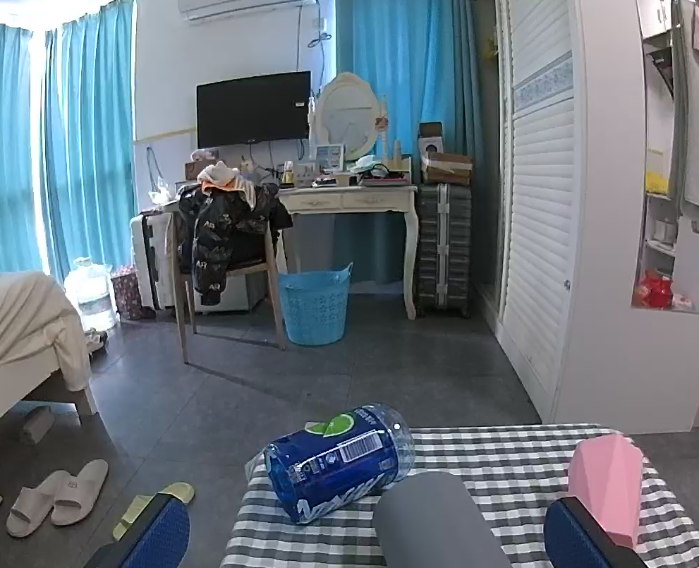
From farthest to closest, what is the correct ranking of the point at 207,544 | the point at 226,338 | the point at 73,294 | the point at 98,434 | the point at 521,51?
1. the point at 73,294
2. the point at 226,338
3. the point at 521,51
4. the point at 98,434
5. the point at 207,544

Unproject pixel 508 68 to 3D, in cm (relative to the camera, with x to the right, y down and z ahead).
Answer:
(67.2, -99.1, 167.7)

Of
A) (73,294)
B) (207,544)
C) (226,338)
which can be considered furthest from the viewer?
(73,294)

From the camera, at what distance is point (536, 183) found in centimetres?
144.9

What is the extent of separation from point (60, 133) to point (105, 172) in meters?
0.628

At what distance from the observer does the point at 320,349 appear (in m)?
1.936

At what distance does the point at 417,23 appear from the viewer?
7.629ft

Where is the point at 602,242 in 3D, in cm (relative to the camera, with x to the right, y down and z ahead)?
(67.3, -14.3, 103.1)

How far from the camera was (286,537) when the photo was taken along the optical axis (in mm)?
287

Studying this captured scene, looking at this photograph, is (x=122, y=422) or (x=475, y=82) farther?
(x=475, y=82)

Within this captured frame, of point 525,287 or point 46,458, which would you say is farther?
point 525,287

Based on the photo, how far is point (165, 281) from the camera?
97.25 inches

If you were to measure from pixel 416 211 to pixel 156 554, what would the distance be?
2220mm

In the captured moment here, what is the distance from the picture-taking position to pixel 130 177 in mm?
2859

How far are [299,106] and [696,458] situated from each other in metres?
2.605

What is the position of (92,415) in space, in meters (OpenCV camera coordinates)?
(-0.998, 0.452, 1.409)

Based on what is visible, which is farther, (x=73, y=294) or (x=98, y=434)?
(x=73, y=294)

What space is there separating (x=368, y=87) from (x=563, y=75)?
1.463 m

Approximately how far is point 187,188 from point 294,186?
72.1cm

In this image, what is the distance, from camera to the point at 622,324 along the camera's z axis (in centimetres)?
107.3

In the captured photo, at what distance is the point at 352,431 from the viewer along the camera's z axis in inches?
12.57

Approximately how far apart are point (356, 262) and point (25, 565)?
7.582 ft

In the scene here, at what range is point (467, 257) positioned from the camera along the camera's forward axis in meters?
2.218
